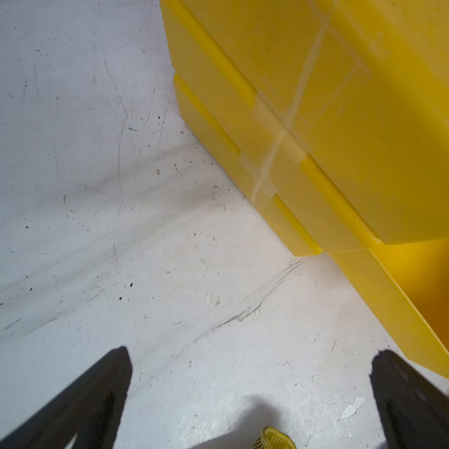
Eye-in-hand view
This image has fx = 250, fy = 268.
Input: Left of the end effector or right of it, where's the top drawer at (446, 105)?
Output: right
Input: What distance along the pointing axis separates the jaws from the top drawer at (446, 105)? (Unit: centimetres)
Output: about 2.8 centimetres
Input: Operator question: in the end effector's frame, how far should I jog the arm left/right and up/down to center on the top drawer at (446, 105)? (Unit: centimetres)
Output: 6.3 centimetres to the right, 8.2 centimetres up
